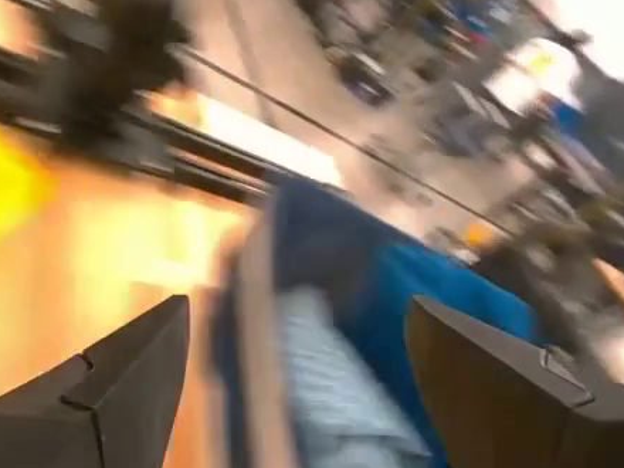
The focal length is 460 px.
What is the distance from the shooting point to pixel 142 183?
42.9cm

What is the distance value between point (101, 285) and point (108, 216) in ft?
0.229

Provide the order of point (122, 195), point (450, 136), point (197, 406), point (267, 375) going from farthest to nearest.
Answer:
point (450, 136), point (122, 195), point (197, 406), point (267, 375)

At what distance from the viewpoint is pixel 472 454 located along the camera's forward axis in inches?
3.33

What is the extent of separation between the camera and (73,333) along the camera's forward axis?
298 millimetres

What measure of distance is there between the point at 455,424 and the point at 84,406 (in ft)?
0.218

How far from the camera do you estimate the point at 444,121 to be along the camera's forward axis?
11.043 ft

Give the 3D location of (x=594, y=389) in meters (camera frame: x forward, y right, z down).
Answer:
(0.068, 0.039, 0.022)

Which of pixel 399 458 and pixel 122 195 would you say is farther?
pixel 122 195

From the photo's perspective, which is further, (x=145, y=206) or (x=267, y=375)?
(x=145, y=206)

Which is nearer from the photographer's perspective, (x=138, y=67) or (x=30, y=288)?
(x=30, y=288)

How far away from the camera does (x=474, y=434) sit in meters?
0.084

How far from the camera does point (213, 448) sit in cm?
32.7

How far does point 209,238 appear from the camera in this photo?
1.490 feet

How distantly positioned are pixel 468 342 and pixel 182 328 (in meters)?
0.054

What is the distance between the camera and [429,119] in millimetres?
3378

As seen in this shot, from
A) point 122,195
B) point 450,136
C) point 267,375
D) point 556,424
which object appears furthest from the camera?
point 450,136

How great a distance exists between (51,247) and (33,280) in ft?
0.105

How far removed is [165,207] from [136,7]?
0.600 feet

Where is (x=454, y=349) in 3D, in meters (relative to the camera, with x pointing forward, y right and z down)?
(0.089, 0.026, 0.021)

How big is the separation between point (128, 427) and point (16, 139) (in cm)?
37.2

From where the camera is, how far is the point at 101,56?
330mm

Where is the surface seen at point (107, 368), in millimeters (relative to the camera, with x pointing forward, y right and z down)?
(65, -30, 20)
